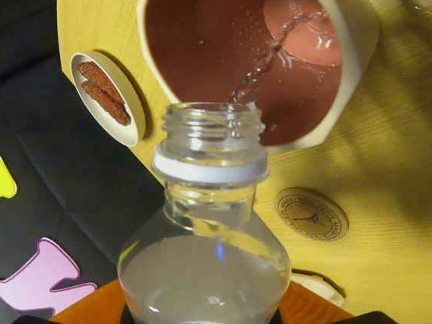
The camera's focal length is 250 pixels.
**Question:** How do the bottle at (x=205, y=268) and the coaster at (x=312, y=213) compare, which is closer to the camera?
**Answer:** bottle

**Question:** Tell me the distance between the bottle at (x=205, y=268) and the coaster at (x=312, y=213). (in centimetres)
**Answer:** 21.9

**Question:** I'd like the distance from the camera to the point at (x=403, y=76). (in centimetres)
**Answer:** 10.9

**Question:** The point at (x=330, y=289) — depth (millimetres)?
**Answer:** 316

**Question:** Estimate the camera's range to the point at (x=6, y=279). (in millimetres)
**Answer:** 412

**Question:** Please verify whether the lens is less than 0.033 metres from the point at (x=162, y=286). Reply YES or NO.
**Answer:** NO

